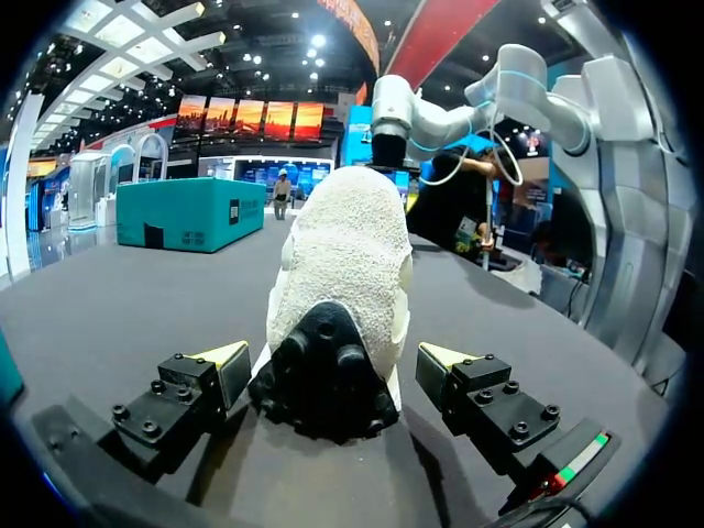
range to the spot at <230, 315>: 20.3 cm
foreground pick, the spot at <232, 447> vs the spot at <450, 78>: the spot at <232, 447>
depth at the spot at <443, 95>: 394.4 cm
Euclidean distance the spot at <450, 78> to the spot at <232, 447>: 567.9 cm
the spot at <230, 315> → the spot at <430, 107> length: 60.9 cm
